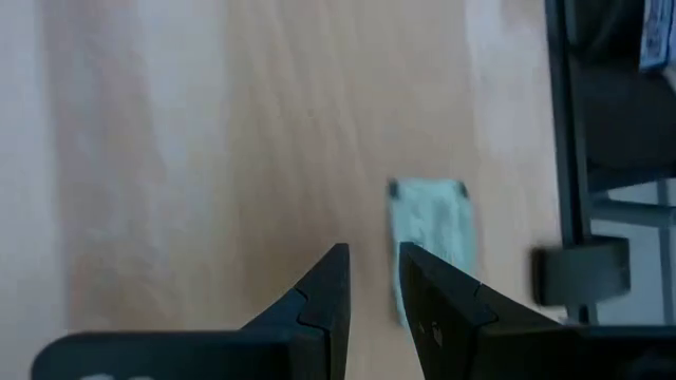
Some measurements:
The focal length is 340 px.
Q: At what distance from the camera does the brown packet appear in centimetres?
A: not in this picture
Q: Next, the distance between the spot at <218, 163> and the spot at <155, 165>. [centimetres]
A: 1.8
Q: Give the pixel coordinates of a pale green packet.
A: <432, 226>
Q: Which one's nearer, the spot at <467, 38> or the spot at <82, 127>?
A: spot at <82, 127>
